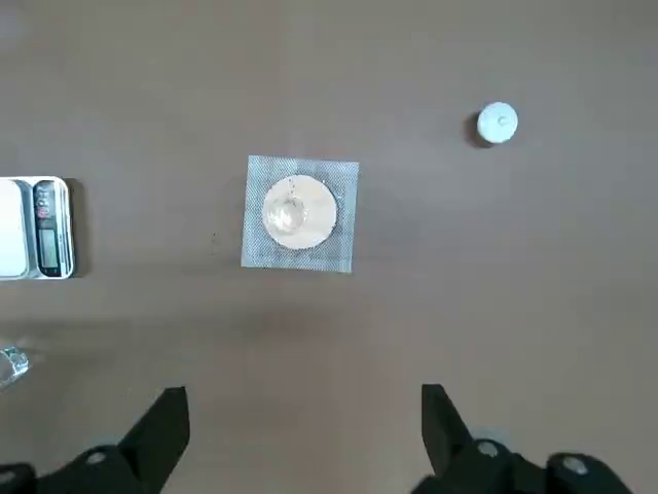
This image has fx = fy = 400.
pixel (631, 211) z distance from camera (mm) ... 556
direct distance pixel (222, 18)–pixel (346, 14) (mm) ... 174
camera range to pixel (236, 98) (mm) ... 564
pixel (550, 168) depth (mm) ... 555
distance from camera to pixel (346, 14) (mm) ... 547
